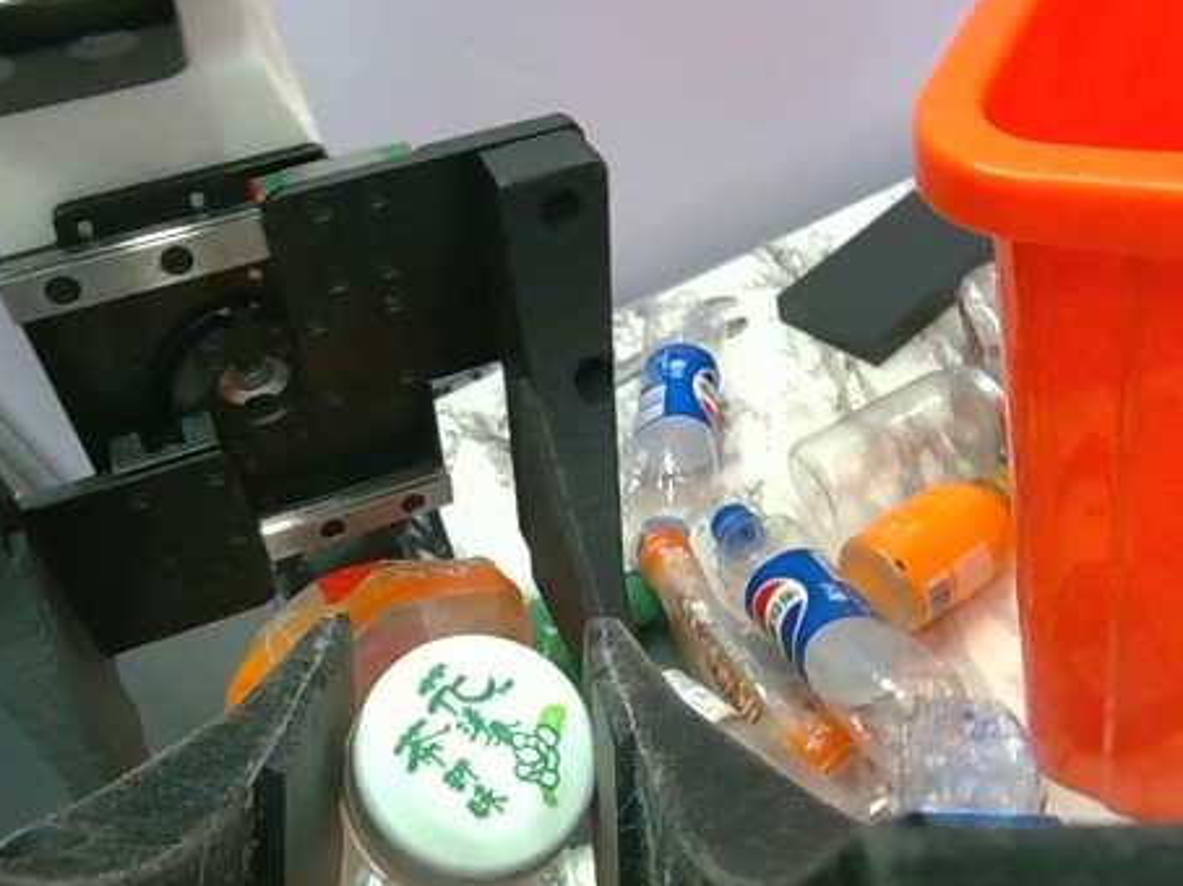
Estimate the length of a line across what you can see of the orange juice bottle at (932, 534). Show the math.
Real size ≈ 6.0 cm
Edges: (910, 501), (971, 592)
Apparent size = √((971 - 910)² + (592 - 501)²) = 110 px
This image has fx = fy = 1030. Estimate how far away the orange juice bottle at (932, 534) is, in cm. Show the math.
Depth = focal length · real size / apparent size = 1030 · 6.0 / 110 = 56.2 cm
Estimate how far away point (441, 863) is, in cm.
11.3
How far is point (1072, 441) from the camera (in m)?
0.32
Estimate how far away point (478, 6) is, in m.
0.74
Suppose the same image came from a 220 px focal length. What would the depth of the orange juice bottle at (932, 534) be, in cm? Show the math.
Depth = focal length · real size / apparent size = 220 · 6.0 / 110 = 12.0 cm
